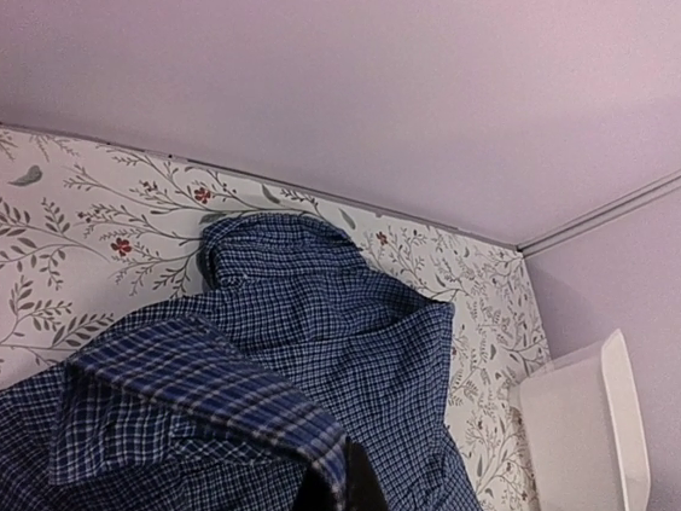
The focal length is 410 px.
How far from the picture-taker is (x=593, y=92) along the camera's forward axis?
365 mm

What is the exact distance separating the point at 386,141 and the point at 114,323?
30.2 cm

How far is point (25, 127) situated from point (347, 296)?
0.337 metres

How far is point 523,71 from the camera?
12.83 inches

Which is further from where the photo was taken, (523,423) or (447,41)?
(523,423)

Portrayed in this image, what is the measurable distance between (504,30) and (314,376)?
1.086 feet

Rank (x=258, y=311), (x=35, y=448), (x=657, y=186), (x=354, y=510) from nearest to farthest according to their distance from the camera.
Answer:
1. (x=354, y=510)
2. (x=35, y=448)
3. (x=258, y=311)
4. (x=657, y=186)

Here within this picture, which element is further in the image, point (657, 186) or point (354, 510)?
point (657, 186)

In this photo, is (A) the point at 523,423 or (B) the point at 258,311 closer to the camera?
(B) the point at 258,311

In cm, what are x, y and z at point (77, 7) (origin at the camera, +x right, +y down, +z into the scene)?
(-16.0, -15.0, 18.3)

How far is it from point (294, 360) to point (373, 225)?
227mm

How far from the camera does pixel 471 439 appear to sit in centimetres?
49.0

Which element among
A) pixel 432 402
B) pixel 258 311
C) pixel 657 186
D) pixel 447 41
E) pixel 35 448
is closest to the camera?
pixel 35 448

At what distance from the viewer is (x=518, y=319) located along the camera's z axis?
2.362ft

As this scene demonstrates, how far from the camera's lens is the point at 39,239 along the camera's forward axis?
23.5cm

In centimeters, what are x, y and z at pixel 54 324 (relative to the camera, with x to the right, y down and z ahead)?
(-18.9, 4.6, 22.6)

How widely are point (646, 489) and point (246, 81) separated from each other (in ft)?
2.976

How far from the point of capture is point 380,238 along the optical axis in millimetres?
505

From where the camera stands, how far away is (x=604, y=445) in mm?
451

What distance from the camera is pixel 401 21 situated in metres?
0.258

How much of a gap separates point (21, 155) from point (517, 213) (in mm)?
710

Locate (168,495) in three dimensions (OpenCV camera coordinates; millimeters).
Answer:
(-101, 142, 200)

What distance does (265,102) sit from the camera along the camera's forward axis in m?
0.316
